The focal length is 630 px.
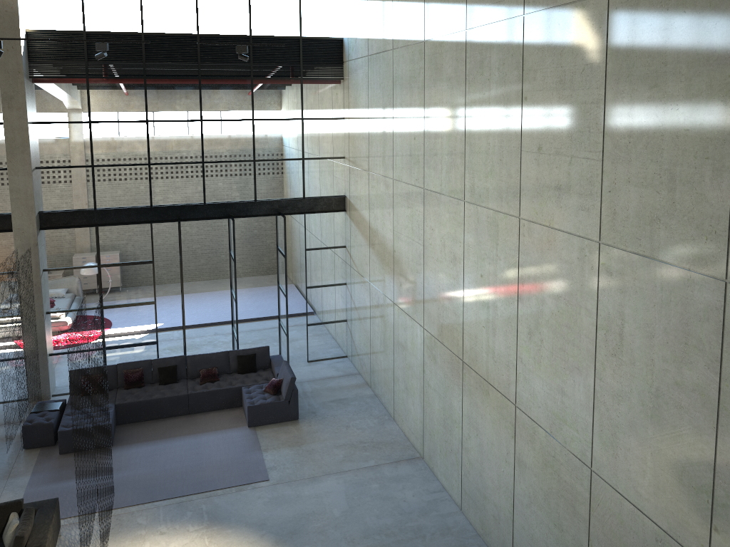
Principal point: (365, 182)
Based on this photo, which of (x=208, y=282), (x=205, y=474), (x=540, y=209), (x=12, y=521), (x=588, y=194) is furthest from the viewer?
(x=208, y=282)

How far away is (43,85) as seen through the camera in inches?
480

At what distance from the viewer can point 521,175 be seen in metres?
7.14

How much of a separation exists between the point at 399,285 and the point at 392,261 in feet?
1.67

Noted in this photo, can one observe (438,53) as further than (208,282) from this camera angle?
No

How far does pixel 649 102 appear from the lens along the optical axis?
521cm

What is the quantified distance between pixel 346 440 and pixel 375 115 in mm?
5941

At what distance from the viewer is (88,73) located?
1237 centimetres

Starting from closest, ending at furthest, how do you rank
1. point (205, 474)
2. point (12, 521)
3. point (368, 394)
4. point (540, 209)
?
point (540, 209)
point (12, 521)
point (205, 474)
point (368, 394)

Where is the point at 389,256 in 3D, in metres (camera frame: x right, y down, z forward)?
(0.45, 1.37, 11.57)

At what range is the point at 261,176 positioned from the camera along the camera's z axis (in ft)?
44.8

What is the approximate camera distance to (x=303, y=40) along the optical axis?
13608 millimetres

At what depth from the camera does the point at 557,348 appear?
663 cm

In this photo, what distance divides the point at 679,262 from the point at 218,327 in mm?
13821

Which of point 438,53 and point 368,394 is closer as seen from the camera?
point 438,53

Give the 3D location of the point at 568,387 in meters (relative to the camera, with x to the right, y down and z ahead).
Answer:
(2.10, 2.12, 6.46)

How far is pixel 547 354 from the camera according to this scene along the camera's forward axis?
6793mm

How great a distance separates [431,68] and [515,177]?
2790 mm

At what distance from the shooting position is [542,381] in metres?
6.91

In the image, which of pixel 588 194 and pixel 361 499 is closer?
pixel 588 194

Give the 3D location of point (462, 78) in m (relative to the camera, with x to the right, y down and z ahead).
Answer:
(1.31, -1.40, 8.44)

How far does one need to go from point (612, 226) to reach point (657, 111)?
3.81 feet

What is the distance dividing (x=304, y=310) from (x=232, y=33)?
8366mm
